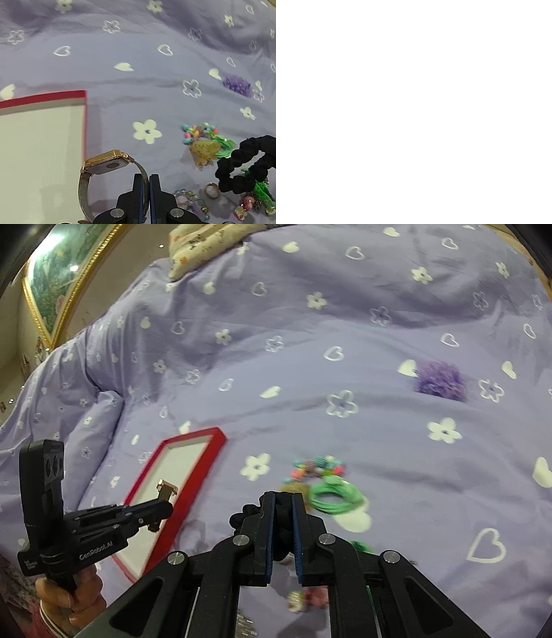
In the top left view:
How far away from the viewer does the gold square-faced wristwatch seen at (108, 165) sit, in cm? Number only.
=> 11.7
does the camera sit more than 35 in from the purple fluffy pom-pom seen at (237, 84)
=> no
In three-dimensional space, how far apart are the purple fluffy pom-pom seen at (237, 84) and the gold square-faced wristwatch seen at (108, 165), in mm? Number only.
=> 372
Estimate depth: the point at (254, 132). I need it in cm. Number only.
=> 28.8
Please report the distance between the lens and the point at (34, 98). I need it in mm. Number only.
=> 244
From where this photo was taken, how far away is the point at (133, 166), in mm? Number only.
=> 210
